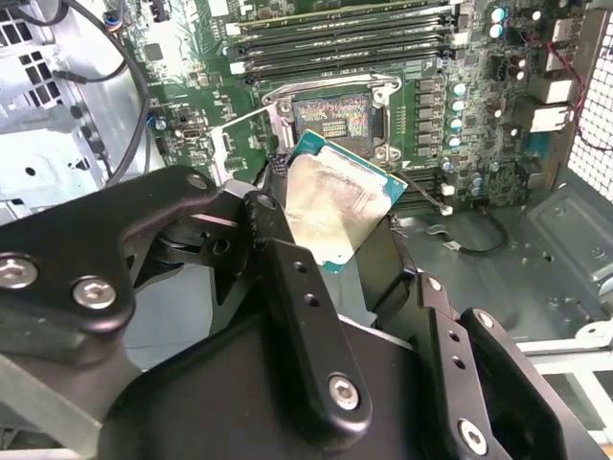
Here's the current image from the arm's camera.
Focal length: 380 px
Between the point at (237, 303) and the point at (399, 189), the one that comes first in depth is the point at (237, 303).
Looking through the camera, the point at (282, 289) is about 7.8 cm away.
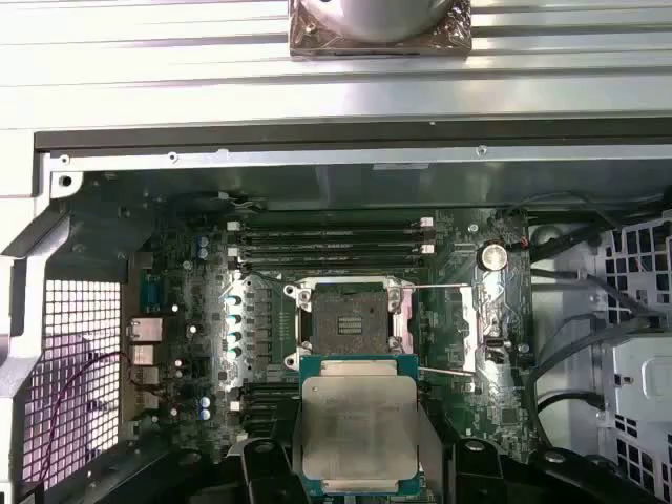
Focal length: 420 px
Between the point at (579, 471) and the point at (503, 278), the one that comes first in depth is the point at (579, 471).
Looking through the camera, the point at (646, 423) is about 28.8 cm away.
